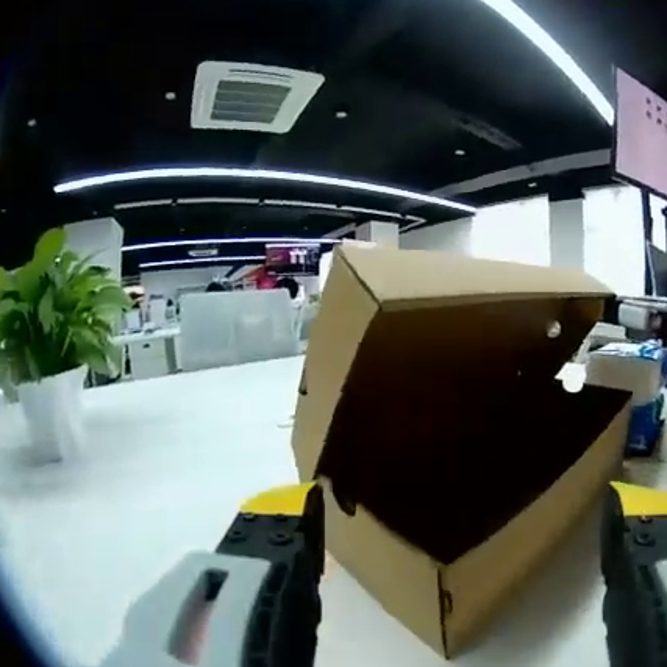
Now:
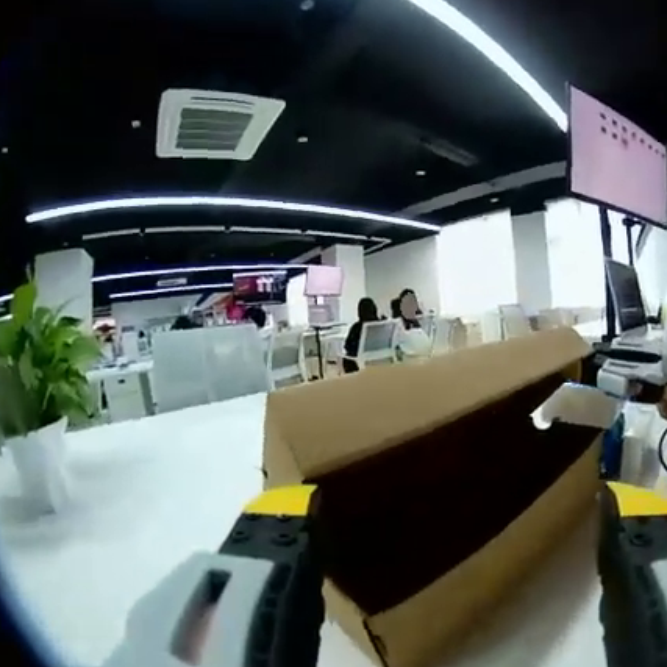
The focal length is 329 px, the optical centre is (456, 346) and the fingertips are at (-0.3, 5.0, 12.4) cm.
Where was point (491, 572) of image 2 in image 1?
[528, 541]
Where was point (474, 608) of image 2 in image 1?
[512, 580]
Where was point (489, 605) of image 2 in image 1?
[525, 577]
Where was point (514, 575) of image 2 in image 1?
[548, 547]
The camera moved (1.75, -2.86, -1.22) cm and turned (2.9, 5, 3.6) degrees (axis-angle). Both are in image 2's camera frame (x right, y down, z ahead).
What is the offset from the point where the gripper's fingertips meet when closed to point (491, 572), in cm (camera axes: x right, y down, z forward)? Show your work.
In image 1: (528, 541)
Lens distortion: too large to triangulate
Depth ≈ 19.0 cm
Right of the camera ≈ 2.4 cm
Down from the camera ≈ 15.8 cm
Offset = (right, down, depth) − fingertips = (2.4, 15.8, 19.0) − (-0.3, 5.0, 12.4) = (2.7, 10.8, 6.6) cm
Between the fingers? no
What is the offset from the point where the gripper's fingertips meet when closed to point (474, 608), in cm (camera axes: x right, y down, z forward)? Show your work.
In image 1: (512, 580)
Lens distortion: too large to triangulate
Depth ≈ 17.7 cm
Right of the camera ≈ 1.2 cm
Down from the camera ≈ 18.4 cm
Offset = (right, down, depth) − fingertips = (1.2, 18.4, 17.7) − (-0.3, 5.0, 12.4) = (1.5, 13.4, 5.3) cm
Between the fingers? no
